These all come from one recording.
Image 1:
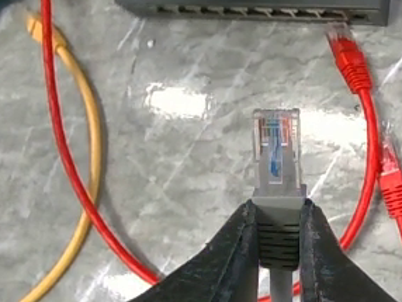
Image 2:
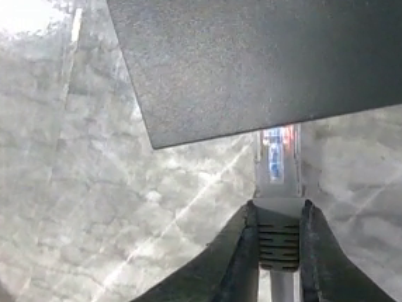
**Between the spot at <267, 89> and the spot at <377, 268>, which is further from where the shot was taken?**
spot at <377, 268>

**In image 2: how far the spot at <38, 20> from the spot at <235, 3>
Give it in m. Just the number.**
0.07

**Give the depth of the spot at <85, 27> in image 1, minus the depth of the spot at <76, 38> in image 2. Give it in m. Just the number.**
0.22

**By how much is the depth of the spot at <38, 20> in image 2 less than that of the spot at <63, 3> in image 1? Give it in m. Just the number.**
0.23

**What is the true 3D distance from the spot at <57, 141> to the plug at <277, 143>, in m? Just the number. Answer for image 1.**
0.23

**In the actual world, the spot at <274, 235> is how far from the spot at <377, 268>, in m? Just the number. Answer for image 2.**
0.03

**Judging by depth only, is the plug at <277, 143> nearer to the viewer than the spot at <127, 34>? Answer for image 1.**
Yes.

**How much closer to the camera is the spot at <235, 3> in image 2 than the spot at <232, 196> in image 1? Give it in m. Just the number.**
0.20

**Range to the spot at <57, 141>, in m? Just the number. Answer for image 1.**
0.35

